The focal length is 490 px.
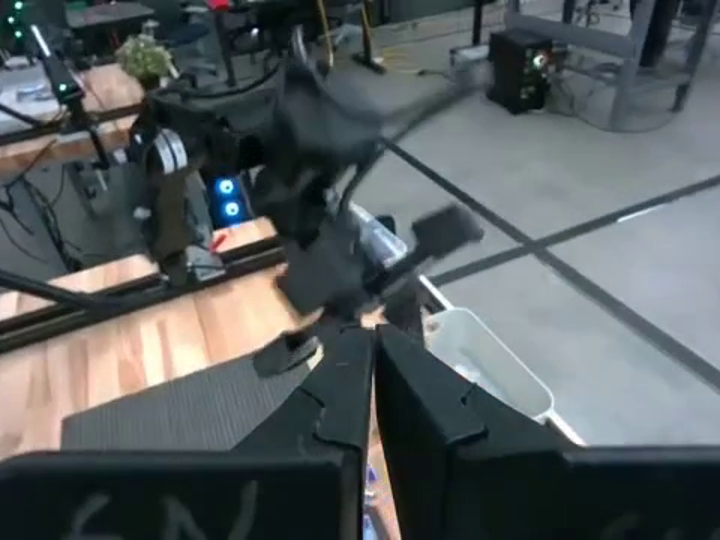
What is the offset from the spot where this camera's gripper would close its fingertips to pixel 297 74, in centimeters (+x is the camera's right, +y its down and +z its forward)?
(-4.4, -14.3, 19.9)

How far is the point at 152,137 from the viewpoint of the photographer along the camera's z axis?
0.524m

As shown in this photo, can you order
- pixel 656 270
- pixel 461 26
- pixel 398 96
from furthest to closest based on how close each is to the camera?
pixel 461 26
pixel 398 96
pixel 656 270

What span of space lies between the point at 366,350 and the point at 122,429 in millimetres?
691

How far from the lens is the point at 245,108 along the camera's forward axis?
0.376 meters

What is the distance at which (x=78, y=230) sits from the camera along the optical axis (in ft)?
8.155

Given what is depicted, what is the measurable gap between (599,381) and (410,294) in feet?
5.327

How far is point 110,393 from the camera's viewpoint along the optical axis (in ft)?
2.335

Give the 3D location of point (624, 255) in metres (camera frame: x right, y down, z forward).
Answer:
(1.191, -0.066, 2.260)

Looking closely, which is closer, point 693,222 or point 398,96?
point 693,222

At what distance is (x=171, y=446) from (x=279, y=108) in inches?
20.00

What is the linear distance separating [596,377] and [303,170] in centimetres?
171.4

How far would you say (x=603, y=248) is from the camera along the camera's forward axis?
231.0cm

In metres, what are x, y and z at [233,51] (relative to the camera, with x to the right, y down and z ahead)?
(-1.236, -2.122, 4.636)

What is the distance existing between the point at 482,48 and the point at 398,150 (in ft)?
6.186

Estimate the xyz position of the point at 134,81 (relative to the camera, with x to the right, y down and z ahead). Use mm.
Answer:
(-985, -821, 2051)

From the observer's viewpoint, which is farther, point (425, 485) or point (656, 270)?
point (656, 270)

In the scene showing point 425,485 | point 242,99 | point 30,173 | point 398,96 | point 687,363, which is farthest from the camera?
point 398,96

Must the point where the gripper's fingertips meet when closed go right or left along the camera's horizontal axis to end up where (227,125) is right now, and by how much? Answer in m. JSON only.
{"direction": "left", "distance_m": 0.107}

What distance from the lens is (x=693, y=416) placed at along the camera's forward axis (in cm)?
159.8

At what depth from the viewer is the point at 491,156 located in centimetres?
313.5

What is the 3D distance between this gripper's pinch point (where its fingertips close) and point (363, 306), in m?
0.245

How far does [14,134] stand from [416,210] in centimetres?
186.1

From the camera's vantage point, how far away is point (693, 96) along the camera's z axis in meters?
3.566

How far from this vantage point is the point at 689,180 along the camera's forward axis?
2.711 metres

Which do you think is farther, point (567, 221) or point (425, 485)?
point (567, 221)

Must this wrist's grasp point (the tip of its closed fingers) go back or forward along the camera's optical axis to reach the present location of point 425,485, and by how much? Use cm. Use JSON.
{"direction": "back", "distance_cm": 3.8}
